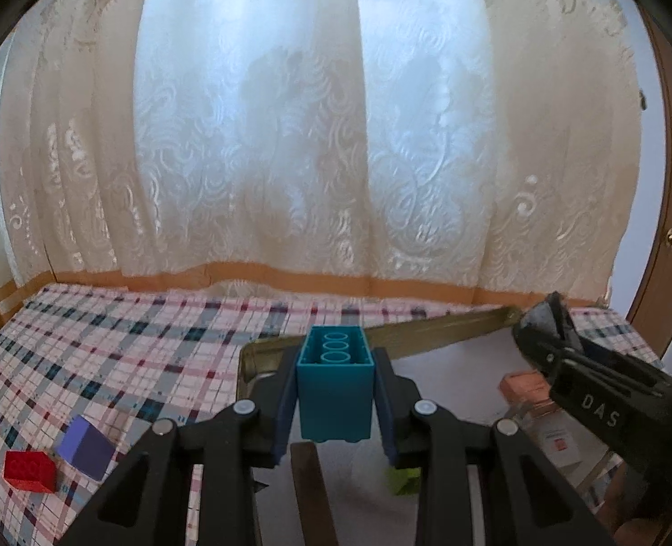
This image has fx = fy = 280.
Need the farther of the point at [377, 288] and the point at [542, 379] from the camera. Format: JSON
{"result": "point at [377, 288]"}
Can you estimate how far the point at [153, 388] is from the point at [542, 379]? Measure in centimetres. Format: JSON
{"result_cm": 33.7}
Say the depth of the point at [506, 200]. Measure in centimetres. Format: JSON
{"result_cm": 28.3}
